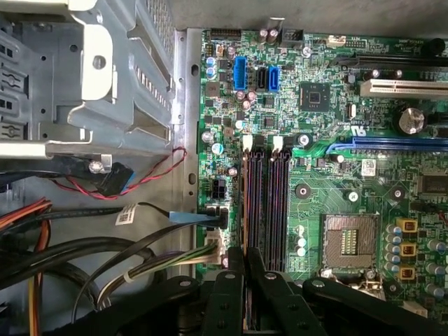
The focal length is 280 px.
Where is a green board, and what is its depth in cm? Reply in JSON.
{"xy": [277, 113], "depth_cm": 20.8}
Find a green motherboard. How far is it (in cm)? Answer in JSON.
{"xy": [362, 204], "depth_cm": 21.4}
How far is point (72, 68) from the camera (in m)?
0.215
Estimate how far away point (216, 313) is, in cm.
8.3
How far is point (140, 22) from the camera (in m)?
0.112
